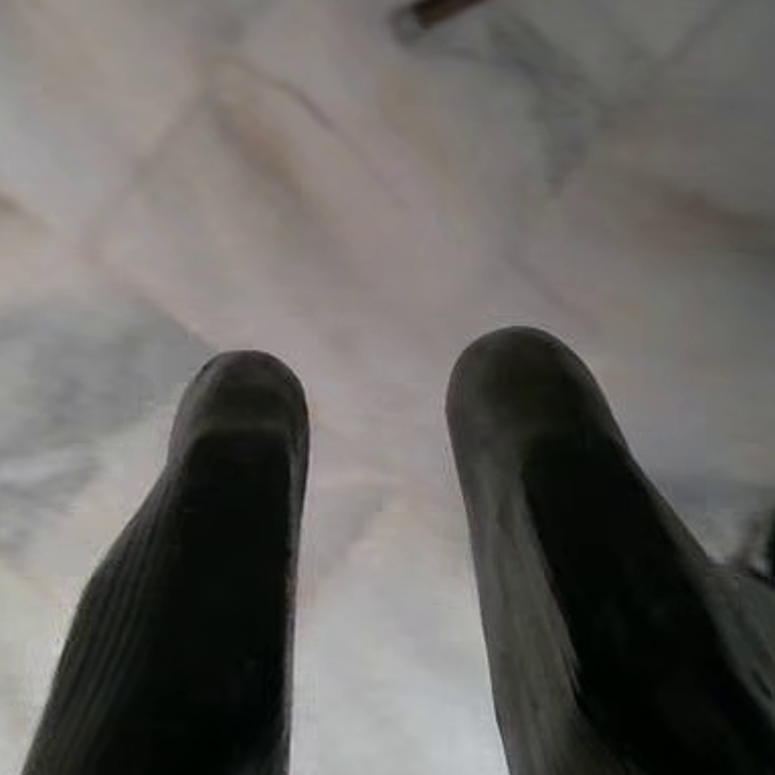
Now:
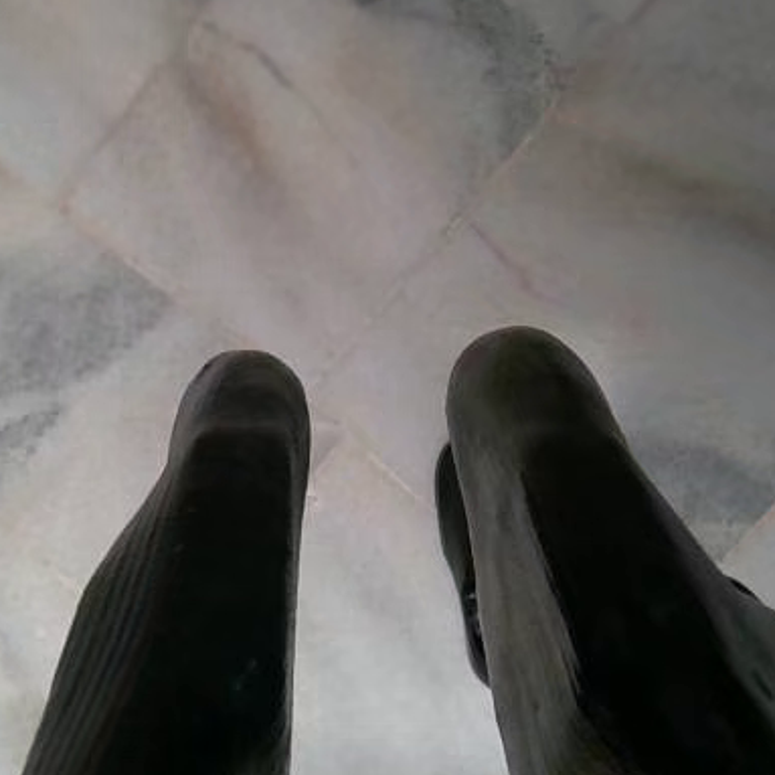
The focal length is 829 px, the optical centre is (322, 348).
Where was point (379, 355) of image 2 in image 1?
[431, 399]
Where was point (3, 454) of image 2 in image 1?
[32, 514]
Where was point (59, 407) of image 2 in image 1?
[93, 463]
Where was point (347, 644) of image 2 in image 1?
[406, 702]
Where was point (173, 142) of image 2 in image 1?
[207, 184]
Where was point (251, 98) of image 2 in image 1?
[289, 138]
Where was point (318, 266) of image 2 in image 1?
[364, 309]
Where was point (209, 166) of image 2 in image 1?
[247, 209]
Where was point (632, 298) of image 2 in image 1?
[686, 335]
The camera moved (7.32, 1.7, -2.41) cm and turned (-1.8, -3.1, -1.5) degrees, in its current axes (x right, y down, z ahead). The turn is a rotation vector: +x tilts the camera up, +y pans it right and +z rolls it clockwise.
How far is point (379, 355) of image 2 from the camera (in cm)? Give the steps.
In image 1: (431, 399)
Lens distortion: small
Without the rotation = (431, 399) rotated by (1.8, 3.1, 1.5) degrees = (476, 377)
Parallax in x = 476 - 379 = 97 px
Pixels from centre = 476 - 322 = 154 px
Depth = (focal length * move right - pixels from centre * move ahead) / parallax = (829 * 7.32 - 154 * (-2.41)) / 97 = (6068.28 - (-371.14)) / 97 = 6439.42 / 97 = 66.4 cm
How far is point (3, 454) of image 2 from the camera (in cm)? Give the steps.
In image 1: (32, 514)
Lens distortion: small
Without the rotation = (32, 514) rotated by (1.8, 3.1, 1.5) degrees = (79, 478)
Parallax in x = 79 - 3 = 76 px
Pixels from centre = 79 - 322 = -243 px
Depth = (focal length * move right - pixels from centre * move ahead) / parallax = (829 * 7.32 - (-243) * (-2.41)) / 76 = (6068.28 - 585.63) / 76 = 5482.65 / 76 = 72.1 cm
